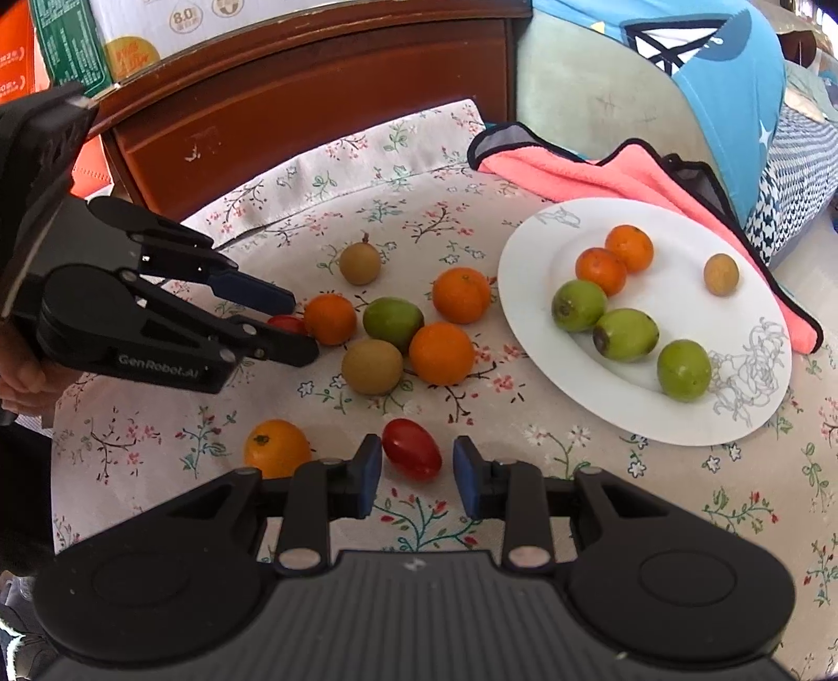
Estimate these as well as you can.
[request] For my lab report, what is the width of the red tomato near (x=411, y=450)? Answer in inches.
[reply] 0.8 in
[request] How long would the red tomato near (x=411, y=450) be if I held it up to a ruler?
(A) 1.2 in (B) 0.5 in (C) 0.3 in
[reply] A
